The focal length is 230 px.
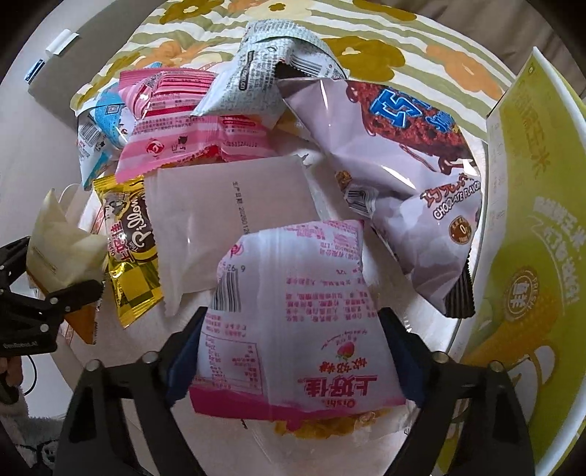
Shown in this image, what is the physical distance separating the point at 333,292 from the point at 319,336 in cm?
1.8

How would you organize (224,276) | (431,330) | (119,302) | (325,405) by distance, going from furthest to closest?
(119,302) > (431,330) > (224,276) > (325,405)

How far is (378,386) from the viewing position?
6.9 cm

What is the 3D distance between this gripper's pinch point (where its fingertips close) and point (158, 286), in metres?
0.103

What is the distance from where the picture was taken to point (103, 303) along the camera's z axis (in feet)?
0.493

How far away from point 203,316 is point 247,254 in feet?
0.110

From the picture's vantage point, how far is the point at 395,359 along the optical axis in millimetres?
72

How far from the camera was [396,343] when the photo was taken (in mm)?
73

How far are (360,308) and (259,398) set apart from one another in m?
0.052

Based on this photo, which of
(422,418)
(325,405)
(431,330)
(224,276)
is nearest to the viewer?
(422,418)

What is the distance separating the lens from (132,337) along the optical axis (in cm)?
14.0

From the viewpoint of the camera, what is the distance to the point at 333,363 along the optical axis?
0.074 metres

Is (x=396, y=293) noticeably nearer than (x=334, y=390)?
No

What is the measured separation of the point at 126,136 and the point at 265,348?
260 millimetres

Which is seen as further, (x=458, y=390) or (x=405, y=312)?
(x=405, y=312)

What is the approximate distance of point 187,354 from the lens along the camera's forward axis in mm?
71

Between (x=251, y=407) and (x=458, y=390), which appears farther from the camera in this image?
(x=251, y=407)

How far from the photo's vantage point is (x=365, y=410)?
65 millimetres

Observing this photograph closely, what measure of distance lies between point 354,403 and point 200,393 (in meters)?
0.060

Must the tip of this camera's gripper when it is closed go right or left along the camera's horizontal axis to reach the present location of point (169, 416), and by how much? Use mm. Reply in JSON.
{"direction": "left", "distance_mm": 35}

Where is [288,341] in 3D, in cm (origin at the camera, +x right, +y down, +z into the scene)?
(-0.2, 3.3, 7.7)

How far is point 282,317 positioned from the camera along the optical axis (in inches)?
3.17

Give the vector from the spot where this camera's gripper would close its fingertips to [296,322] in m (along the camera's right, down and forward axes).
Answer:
(0.000, -0.010, -0.049)

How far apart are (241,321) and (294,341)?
0.072 feet

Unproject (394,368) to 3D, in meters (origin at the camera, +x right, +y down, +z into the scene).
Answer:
(0.039, 0.045, 0.071)

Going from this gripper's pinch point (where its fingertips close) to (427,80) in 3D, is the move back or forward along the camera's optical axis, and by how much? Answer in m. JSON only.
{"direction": "forward", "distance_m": 0.227}

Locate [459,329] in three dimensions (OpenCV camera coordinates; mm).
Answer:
(112, 54, 114)
